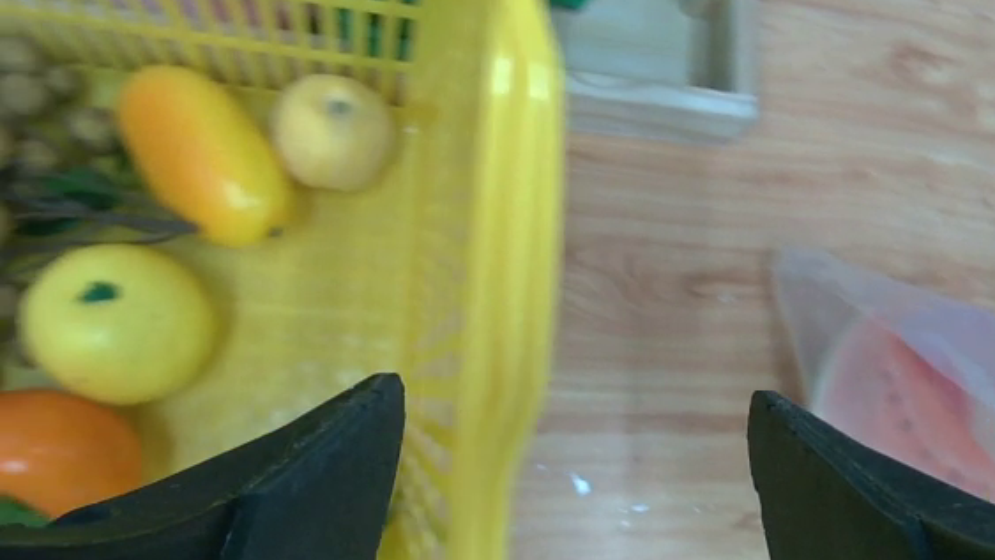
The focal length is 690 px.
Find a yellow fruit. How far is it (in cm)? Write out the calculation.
Location: (115, 318)
Edge pixels: (56, 260), (182, 386)
Apparent span = sqrt((182 - 56)^2 + (386 - 260)^2) = 178 px
Real span ≈ 8.2 cm
Distance from the camera = focal length * real span / apparent span = 690 * 8.2 / 178 = 31.8 cm
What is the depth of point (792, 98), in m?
0.509
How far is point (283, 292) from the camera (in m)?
0.407
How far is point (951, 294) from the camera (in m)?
0.514
